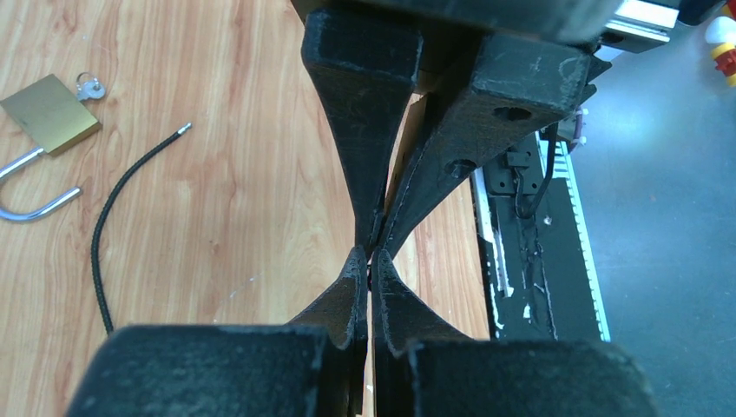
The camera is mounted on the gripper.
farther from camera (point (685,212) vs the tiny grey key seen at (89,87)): point (685,212)
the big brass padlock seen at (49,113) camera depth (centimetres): 34
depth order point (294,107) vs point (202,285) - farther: point (294,107)
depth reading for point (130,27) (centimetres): 40
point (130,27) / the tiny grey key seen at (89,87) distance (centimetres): 9
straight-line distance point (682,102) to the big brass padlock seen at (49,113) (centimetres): 76
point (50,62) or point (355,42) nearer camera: point (355,42)
